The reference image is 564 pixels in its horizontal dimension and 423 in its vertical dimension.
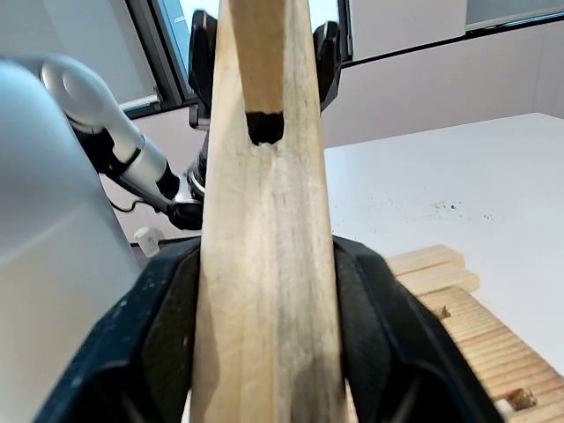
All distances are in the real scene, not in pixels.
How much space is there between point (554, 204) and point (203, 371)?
53.5 cm

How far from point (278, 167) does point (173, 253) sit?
0.042 meters

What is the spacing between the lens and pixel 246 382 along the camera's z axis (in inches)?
2.70

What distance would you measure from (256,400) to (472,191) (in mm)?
533

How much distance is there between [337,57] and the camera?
0.467 feet

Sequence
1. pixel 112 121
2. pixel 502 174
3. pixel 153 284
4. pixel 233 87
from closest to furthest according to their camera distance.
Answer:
pixel 153 284 → pixel 233 87 → pixel 112 121 → pixel 502 174

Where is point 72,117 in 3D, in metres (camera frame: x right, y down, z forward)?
(-0.210, -0.111, 0.274)

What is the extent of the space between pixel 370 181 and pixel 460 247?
0.882 feet

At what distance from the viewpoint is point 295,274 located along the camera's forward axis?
3.03 inches

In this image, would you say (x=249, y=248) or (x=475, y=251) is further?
(x=475, y=251)

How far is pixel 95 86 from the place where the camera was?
284 mm

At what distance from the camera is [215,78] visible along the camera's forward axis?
0.109 metres

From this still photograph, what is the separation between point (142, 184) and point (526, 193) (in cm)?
59.0

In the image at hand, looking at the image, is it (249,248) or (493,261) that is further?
(493,261)

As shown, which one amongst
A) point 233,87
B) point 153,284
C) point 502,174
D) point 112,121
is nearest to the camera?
point 153,284

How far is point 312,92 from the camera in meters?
0.100

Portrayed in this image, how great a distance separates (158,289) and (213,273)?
0.061 ft

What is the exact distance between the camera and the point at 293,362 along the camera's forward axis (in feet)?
0.228

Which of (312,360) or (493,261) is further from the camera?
(493,261)

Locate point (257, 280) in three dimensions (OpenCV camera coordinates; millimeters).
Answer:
(-6, 16, 78)

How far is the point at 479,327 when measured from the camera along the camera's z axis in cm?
23.4

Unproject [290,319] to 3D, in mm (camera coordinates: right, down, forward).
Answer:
(3, 25, 73)

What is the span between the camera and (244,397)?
0.221 ft
